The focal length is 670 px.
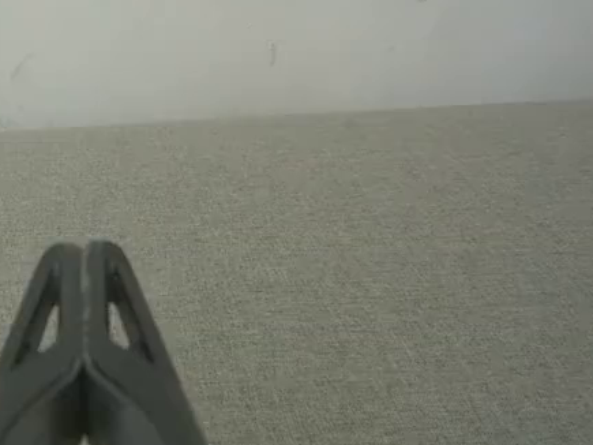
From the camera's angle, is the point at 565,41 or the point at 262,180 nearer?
the point at 262,180

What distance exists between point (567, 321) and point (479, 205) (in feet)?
0.296

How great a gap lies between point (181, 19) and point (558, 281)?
1.200ft

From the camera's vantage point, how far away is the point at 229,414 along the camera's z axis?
271mm

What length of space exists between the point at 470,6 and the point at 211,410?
0.492 meters

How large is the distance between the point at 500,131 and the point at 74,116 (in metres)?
0.357

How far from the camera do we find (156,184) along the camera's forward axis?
0.399 metres

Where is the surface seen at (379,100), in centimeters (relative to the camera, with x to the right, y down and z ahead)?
(7.6, -11.7, 68.1)

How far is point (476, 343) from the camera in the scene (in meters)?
0.323

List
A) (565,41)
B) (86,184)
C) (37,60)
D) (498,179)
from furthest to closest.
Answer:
(565,41)
(37,60)
(498,179)
(86,184)

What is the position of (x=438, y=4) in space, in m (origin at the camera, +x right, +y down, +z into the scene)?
(0.122, -0.193, 0.634)

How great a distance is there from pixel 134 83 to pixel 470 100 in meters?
0.326

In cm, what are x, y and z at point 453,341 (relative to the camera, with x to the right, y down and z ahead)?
(6.4, 5.0, 32.0)

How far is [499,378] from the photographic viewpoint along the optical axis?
309mm

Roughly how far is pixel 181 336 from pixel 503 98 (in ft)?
1.674

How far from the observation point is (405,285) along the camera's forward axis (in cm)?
34.6

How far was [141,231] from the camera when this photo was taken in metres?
0.355

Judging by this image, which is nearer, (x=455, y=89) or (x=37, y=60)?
(x=37, y=60)

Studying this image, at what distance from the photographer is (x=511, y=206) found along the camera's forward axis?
0.417 m

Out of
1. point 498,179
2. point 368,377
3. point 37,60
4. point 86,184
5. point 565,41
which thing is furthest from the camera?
point 565,41

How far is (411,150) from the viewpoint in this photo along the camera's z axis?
18.33 inches

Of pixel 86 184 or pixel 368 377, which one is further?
pixel 86 184

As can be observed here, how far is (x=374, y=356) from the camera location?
30.6cm
